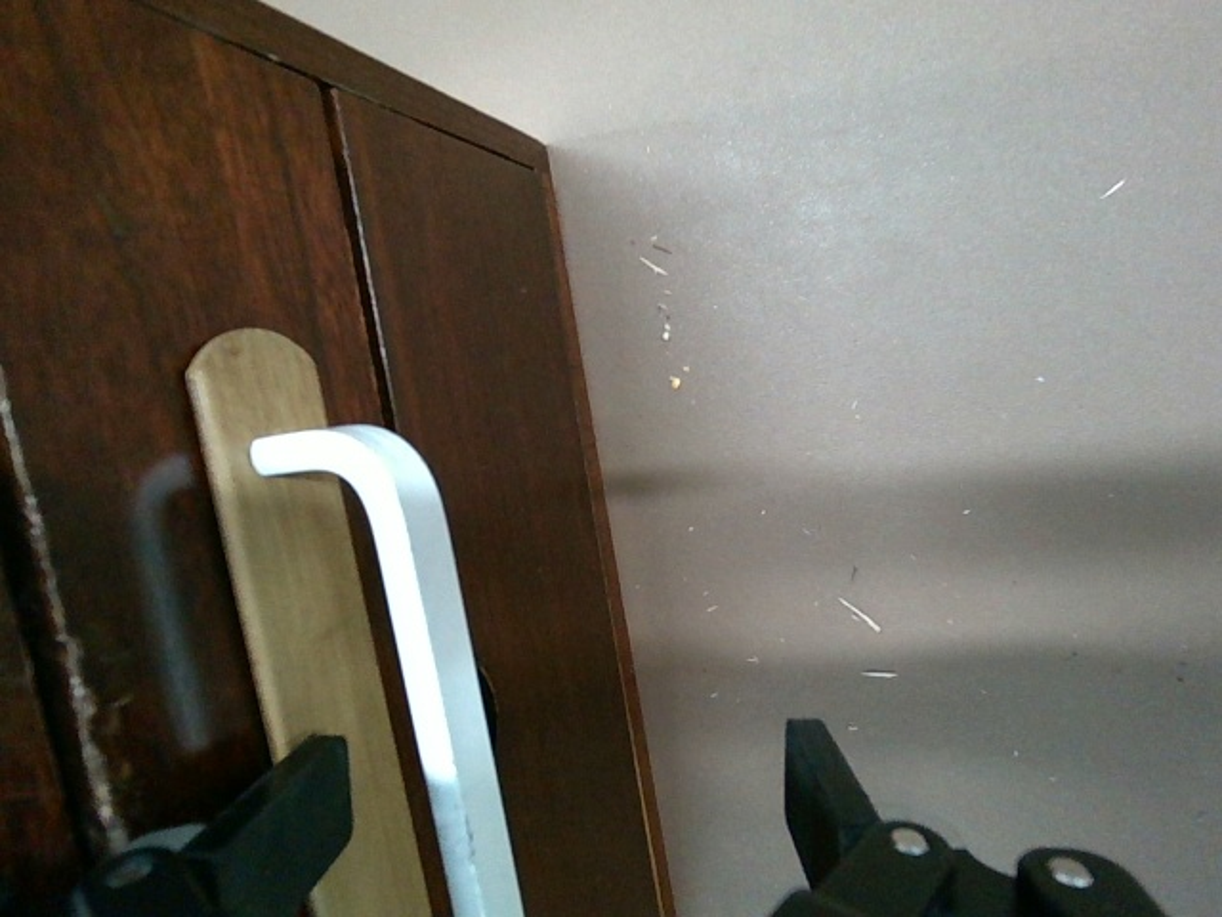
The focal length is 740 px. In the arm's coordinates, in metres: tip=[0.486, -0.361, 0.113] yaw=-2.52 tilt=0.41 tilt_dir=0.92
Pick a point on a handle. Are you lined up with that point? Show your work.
Handle: pixel (392, 482)
Spot straight below the gripper: (570, 746)
Gap right in the image ≈ -0.017 m
Gap up in the image ≈ 0.067 m
Image right, in the arm's axes = (cos(yaw), sin(yaw)) = (cos(-2.52), sin(-2.52)) = (-0.813, -0.582)
Image up, in the arm's axes = (-sin(yaw), cos(yaw)) = (0.582, -0.813)
Move = gap right × image right + gap up × image up = -0.017 × (-0.813, -0.582) + 0.067 × (0.582, -0.813) = (0.053, -0.045) m
Goal = tip + move = (0.486, -0.361) + (0.053, -0.045) = (0.539, -0.406) m
Distance to move = √(0.053² + (-0.045)²) = 0.070 m
Lined up (within 0.02 m)? 0.070 ≥ 0.02, so no
